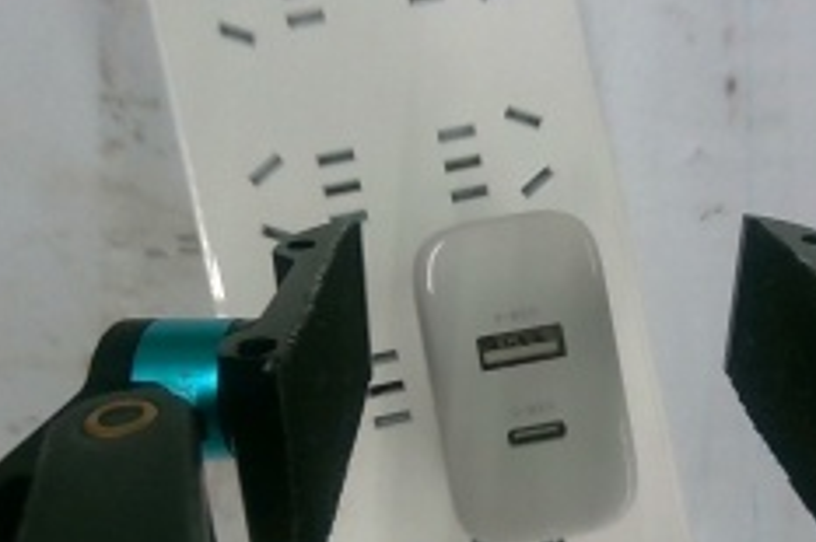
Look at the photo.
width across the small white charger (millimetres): 38
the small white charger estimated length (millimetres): 67
